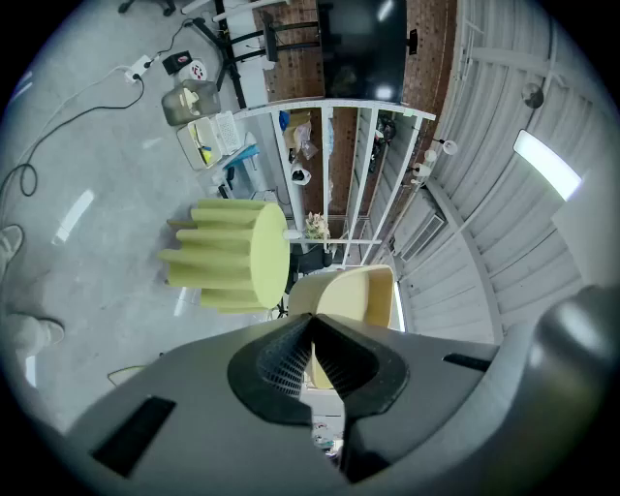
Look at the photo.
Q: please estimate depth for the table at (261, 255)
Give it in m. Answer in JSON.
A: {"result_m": 0.70}
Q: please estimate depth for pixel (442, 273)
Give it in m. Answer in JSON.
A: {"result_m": 2.03}
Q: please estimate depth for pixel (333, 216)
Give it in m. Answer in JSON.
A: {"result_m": 3.10}
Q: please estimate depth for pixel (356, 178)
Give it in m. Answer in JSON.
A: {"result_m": 1.98}
